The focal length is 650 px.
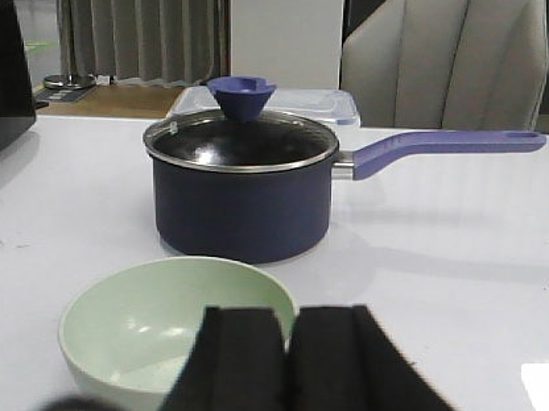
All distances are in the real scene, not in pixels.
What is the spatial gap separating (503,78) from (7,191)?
1201 millimetres

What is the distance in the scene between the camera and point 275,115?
605 millimetres

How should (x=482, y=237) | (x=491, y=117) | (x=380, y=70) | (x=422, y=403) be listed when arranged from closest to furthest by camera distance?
1. (x=422, y=403)
2. (x=482, y=237)
3. (x=491, y=117)
4. (x=380, y=70)

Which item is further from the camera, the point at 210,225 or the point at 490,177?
the point at 490,177

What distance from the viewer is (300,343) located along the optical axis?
10.6 cm

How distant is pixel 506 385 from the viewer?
0.42 meters

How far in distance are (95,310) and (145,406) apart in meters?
0.11

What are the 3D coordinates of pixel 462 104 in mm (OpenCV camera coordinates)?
(474, -255, 1634)

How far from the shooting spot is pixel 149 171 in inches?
29.34

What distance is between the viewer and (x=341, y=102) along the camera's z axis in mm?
757

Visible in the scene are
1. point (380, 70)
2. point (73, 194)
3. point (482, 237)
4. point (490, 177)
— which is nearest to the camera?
point (482, 237)

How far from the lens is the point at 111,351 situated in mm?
437

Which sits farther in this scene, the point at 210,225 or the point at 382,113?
the point at 382,113

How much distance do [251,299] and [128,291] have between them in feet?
0.27

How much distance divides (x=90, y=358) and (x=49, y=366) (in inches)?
1.35

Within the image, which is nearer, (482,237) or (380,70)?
(482,237)

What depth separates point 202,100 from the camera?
739mm

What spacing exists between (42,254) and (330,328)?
49.6 cm

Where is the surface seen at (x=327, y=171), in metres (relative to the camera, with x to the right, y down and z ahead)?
(0.046, -0.029, 0.556)

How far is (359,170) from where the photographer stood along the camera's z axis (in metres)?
0.57

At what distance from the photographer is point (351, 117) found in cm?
70.3

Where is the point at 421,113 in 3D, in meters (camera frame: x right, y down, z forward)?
(0.384, -0.240, 1.691)

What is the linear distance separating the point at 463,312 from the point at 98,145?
20.23 inches
